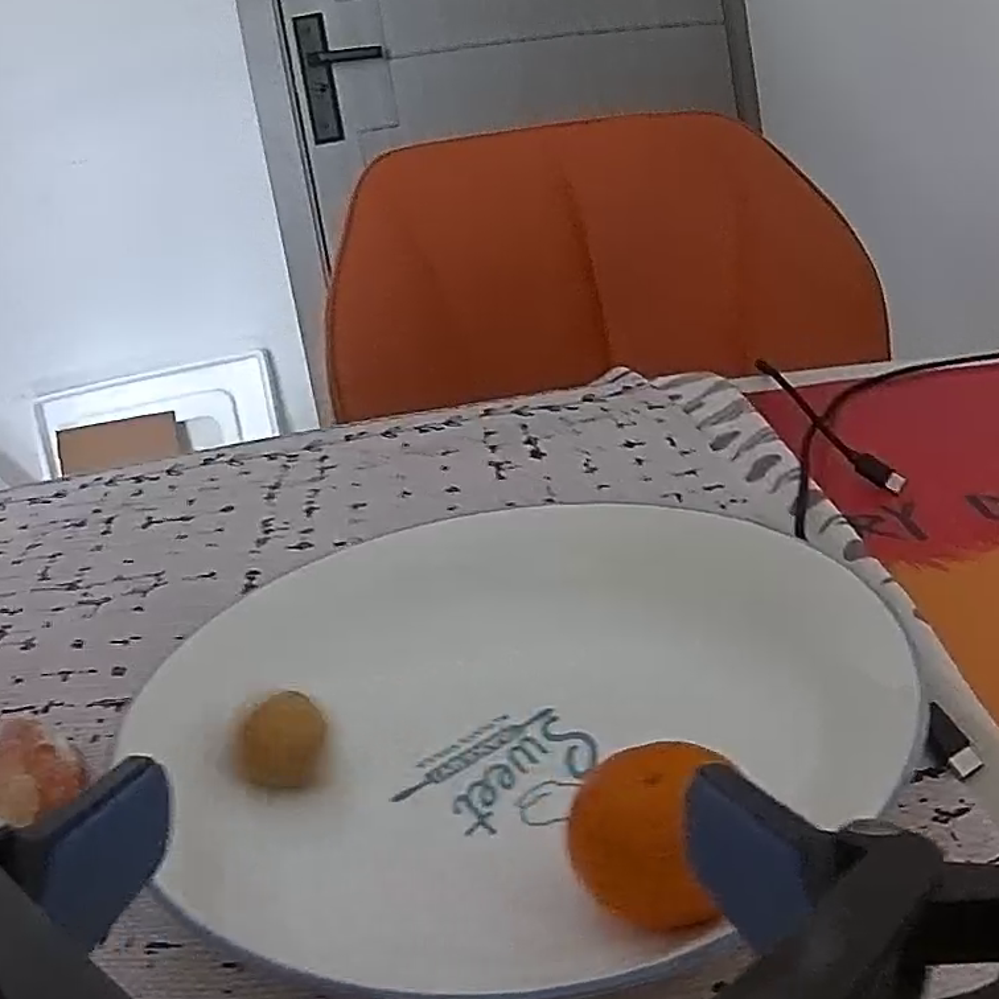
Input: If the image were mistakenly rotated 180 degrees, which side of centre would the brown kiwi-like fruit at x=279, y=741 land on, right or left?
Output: right
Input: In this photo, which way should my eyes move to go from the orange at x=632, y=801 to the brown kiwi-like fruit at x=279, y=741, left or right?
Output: left
